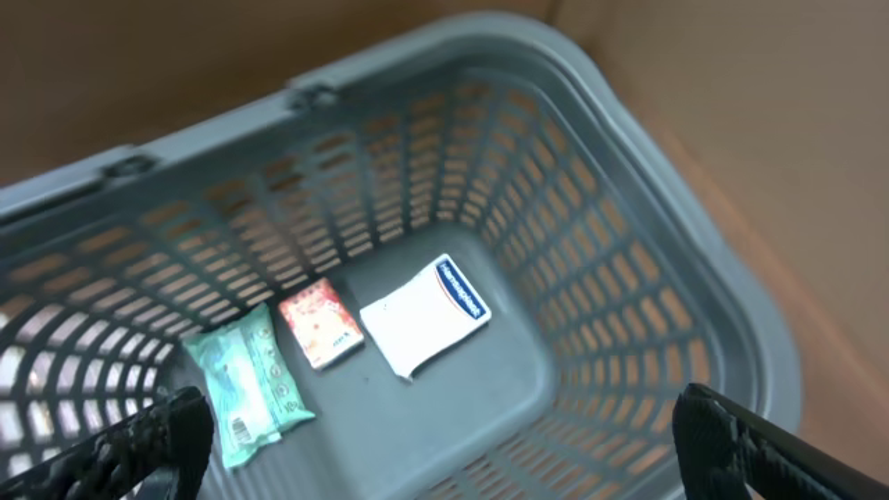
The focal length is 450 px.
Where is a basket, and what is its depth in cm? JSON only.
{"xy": [454, 145], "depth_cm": 36.8}
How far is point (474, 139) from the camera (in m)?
0.362
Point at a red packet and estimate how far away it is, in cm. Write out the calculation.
Pixel: (322, 324)
Edge pixels: (303, 291), (339, 355)
Apparent size = sqrt((339 - 303)^2 + (355 - 291)^2) = 73 px
True size: about 7.1 cm
Depth = focal length * true size / apparent size = 450 * 7.1 / 73 = 43.8 cm
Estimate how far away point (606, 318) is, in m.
0.347
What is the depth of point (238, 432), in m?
0.393
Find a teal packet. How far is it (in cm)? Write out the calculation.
Pixel: (236, 354)
Edge pixels: (221, 328), (269, 442)
Apparent size = sqrt((269 - 221)^2 + (442 - 328)^2) = 124 px
True size: about 11.3 cm
Depth = focal length * true size / apparent size = 450 * 11.3 / 124 = 41.0 cm
